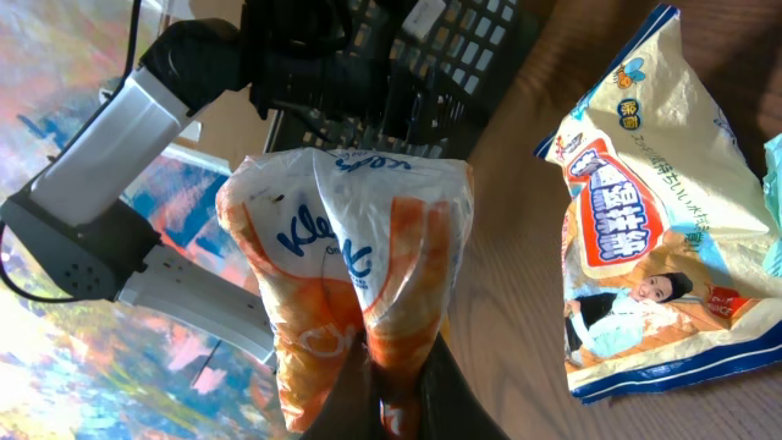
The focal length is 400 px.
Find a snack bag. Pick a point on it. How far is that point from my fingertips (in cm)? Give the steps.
Where the fingertips would meet: pixel (386, 364), depth ≈ 9.5 cm
Snack bag: pixel (672, 313), depth ≈ 18.3 cm
Forward = object depth − fingertip depth = 18.3 − 9.5 = 8.8 cm
Right of the fingertips ≈ 13.3 cm
Down from the fingertips ≈ 1.0 cm
Distance = √(forward² + right² + down²) = √(8.8² + 13.3² + 1.0²) = 16.0 cm
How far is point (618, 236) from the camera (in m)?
0.23
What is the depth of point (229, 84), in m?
0.33
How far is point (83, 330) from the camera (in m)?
1.18
